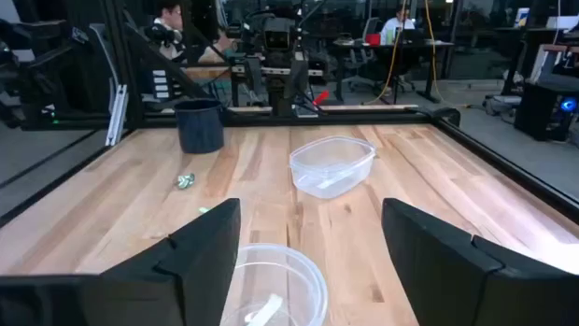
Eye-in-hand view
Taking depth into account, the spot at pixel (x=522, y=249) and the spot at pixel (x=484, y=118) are 3662 mm apart.
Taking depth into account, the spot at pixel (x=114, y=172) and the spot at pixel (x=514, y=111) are 4034 mm apart.
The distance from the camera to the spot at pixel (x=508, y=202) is 422 mm.
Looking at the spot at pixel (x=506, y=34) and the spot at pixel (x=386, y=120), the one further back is the spot at pixel (x=506, y=34).
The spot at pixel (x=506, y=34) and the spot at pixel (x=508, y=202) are 4179 mm apart.
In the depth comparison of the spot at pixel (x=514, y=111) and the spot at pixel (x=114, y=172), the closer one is the spot at pixel (x=114, y=172).
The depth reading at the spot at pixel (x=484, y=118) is 3391 mm.
